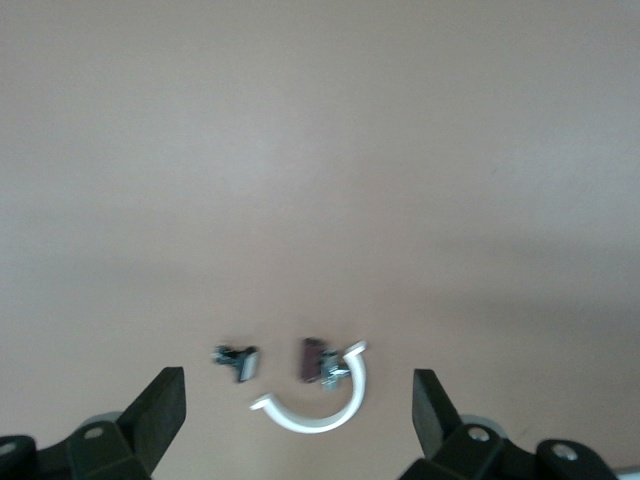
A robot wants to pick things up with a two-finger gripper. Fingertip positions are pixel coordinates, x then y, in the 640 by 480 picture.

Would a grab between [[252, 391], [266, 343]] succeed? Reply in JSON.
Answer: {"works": false, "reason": "slips"}

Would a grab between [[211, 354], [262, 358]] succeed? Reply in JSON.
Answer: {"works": true}

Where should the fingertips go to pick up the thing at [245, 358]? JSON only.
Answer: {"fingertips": [[209, 359], [262, 363]]}

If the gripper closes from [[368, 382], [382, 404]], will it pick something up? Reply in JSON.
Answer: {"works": false, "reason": "misses"}

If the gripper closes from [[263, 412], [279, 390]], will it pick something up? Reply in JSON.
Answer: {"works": false, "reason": "off_balance"}

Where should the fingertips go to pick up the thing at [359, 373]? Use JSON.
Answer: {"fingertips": [[319, 411], [334, 432]]}

